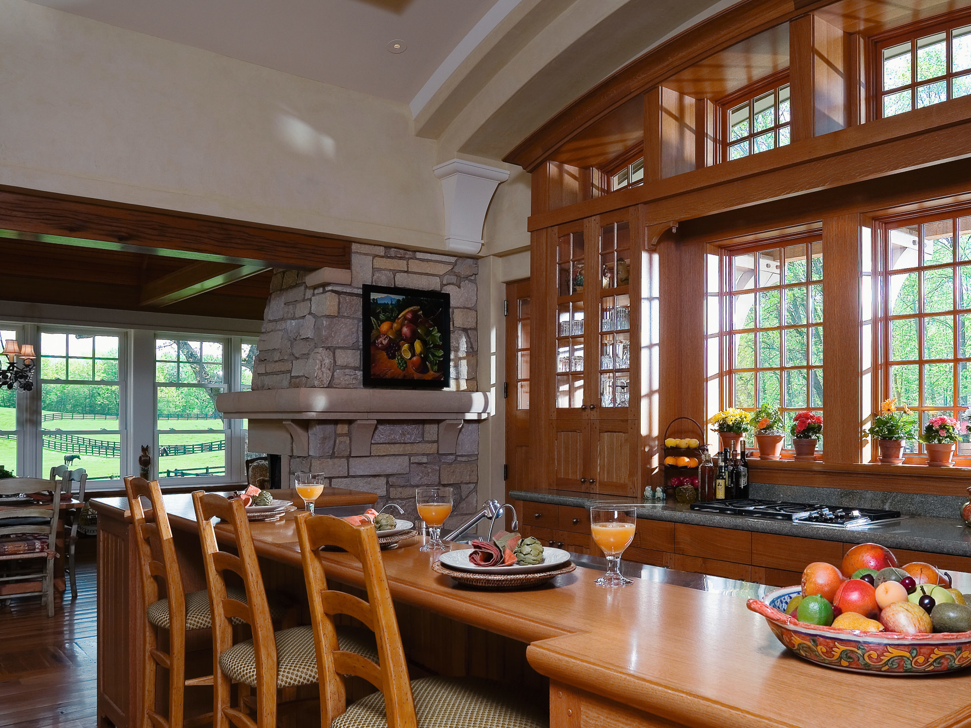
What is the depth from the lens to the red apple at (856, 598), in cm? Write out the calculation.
Opposite edges: (832, 601), (876, 601)
Physical size parallel to the image plane ≈ 6.1 cm
Size in the image = 876 − 832 = 44 px
Focal length ≈ 830 px
Distance from the camera = focal length × physical size / size in the image = 830 × 6.1 / 44 = 115.1 cm
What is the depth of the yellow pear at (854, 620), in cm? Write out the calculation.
Opposite edges: (833, 621), (883, 627)
Physical size parallel to the image plane ≈ 6.8 cm
Size in the image = √((883 − 833)² + (627 − 621)²) = 50 px
Distance from the camera = focal length × physical size / size in the image = 830 × 6.8 / 50 = 112.9 cm
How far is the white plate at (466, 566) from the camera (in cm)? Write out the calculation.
Opposite edges: (441, 564), (570, 561)
Physical size parallel to the image plane ≈ 27.3 cm
Size in the image = √((570 − 441)² + (564 − 561)²) = 129 px
Distance from the camera = focal length × physical size / size in the image = 830 × 27.3 / 129 = 175.7 cm
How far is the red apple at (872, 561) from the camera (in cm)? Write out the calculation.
Opposite edges: (840, 569), (895, 556)
Physical size parallel to the image plane ≈ 9.2 cm
Size in the image = √((895 − 840)² + (569 − 556)²) = 57 px
Distance from the camera = focal length × physical size / size in the image = 830 × 9.2 / 57 = 134.0 cm
